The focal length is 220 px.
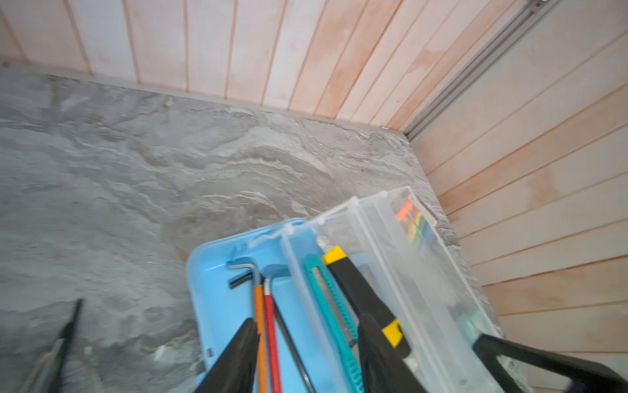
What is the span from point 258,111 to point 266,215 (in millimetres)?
224

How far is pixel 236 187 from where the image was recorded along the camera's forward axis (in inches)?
14.19

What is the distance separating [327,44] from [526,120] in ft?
1.527

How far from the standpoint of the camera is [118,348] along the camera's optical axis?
22.4 centimetres

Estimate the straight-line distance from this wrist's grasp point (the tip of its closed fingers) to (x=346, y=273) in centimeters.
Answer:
18.5

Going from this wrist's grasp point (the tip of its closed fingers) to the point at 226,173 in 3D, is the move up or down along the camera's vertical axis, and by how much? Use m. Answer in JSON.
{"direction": "up", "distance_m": 0.097}

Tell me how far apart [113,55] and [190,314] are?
39.9 cm

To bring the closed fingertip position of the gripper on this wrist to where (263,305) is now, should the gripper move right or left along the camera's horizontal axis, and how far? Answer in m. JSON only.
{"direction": "left", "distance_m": 0.056}

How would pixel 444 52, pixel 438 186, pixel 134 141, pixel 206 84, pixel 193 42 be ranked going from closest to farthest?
pixel 134 141
pixel 193 42
pixel 206 84
pixel 444 52
pixel 438 186

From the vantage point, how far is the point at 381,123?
0.663 metres

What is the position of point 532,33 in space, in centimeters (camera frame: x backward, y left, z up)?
(-47.0, -48.1, 33.8)

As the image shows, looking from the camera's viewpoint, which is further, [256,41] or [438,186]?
[438,186]

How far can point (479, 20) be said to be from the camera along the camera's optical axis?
0.469 meters

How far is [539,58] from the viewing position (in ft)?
1.522

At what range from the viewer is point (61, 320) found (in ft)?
0.711

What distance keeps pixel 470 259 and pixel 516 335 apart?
173 millimetres

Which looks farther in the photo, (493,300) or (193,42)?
(493,300)

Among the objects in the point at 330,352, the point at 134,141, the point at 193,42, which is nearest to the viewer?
the point at 330,352

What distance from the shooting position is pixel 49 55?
13.12 inches

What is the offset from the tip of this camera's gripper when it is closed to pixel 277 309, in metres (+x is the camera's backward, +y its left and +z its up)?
(-0.203, 0.039, -0.083)

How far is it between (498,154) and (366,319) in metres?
0.643

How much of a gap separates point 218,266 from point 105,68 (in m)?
0.369

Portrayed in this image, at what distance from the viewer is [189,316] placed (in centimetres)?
26.0

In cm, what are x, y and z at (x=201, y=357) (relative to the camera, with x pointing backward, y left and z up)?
(-24.8, 12.0, -16.2)

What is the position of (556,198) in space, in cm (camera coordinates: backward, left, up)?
(-45.0, -51.1, 1.0)

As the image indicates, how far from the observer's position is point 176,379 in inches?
9.11

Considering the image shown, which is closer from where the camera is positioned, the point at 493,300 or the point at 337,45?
the point at 337,45
